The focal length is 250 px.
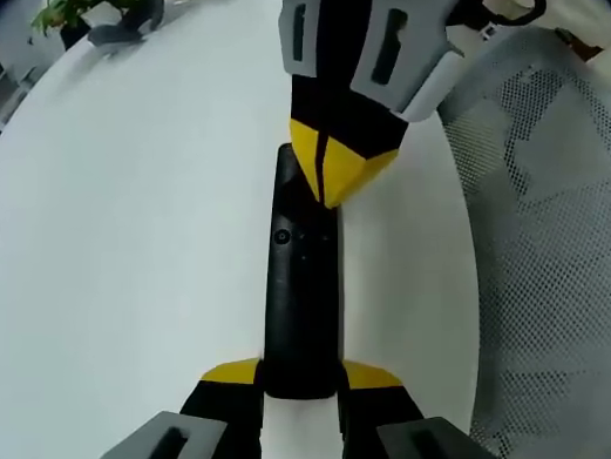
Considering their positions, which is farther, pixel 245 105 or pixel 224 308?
pixel 245 105

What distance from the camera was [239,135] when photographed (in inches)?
7.07

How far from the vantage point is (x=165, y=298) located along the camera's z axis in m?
0.133

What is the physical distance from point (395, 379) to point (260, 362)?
0.056m

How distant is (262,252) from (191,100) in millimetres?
170

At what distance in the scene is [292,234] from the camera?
0.138 meters

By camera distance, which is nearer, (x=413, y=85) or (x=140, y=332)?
(x=413, y=85)

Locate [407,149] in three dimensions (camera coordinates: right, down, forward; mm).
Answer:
(81, -64, 178)

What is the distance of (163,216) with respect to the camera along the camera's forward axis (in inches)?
6.04

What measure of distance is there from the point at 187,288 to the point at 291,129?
10.9cm

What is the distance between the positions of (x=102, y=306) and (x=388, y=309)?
194mm

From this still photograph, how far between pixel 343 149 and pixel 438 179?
0.112 m

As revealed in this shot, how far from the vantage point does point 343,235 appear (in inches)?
5.94

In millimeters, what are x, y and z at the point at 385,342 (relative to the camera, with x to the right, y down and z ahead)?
(46, 65, 128)

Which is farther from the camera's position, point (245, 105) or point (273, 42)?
point (273, 42)

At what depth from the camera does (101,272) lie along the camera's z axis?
0.446ft

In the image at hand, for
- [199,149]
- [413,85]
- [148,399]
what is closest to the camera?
[413,85]

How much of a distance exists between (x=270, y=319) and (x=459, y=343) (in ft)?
0.396

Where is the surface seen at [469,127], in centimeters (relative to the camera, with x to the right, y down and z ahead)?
(15.8, -10.0, 18.7)

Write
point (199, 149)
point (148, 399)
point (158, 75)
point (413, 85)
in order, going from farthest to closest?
point (158, 75)
point (199, 149)
point (148, 399)
point (413, 85)

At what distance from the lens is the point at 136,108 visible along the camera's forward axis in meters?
0.198

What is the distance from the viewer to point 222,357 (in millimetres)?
123

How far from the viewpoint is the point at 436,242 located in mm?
151
